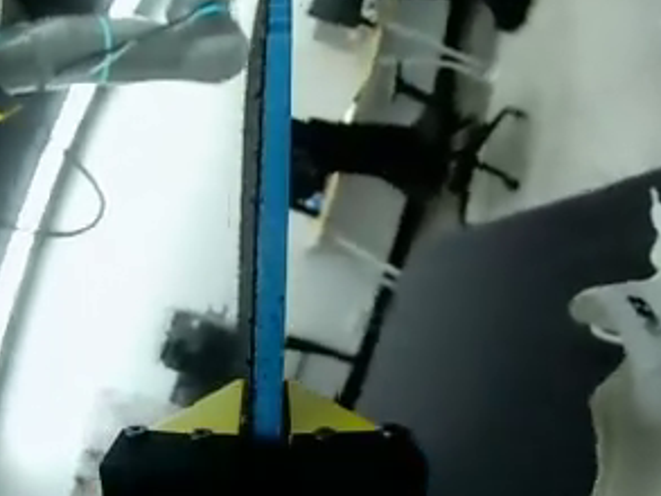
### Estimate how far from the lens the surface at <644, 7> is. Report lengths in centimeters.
About 132 centimeters from the camera.

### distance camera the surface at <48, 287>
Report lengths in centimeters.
About 299 centimeters.

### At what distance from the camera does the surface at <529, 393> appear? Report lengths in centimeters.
Roughly 42 centimeters.

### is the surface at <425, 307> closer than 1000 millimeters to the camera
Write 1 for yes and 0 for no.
1

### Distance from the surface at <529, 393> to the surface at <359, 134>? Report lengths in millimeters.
Estimated: 1816 millimeters.

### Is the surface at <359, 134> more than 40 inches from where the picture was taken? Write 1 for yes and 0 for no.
1

